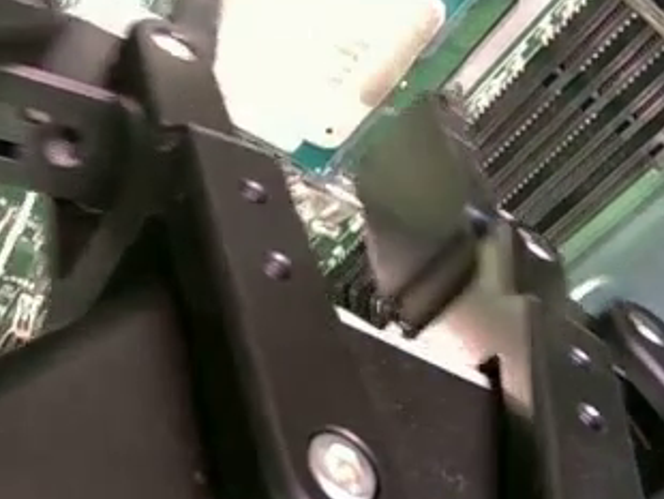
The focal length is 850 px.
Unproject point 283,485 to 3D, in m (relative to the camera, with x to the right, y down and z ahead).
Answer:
(-0.004, 0.018, 0.064)

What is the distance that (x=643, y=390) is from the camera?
0.395 feet

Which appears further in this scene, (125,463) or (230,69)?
(230,69)

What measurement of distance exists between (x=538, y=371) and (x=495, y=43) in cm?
8.8

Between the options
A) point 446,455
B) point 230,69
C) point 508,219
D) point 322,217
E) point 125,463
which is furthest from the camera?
point 322,217

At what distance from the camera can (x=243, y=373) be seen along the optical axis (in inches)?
2.80

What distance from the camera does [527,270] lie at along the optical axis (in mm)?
125

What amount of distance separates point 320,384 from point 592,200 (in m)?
0.14

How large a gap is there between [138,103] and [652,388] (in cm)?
7.9

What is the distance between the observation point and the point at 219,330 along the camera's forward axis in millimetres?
76

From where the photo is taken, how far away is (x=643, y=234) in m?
0.20

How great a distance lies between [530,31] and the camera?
16.7cm

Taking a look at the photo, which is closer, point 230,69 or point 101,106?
point 101,106

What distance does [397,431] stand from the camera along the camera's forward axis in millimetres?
85

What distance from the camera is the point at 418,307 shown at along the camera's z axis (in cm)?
13.9

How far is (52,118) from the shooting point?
0.10 metres

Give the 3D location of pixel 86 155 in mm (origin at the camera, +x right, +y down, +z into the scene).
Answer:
(-32, -12, 108)

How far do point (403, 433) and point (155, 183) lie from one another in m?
0.04

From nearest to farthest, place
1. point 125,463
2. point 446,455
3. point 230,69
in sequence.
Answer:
point 125,463
point 446,455
point 230,69

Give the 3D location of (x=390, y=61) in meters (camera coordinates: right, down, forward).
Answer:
(0.011, -0.036, 0.162)

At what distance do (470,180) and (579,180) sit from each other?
0.188 feet

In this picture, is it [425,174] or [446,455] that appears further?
[425,174]
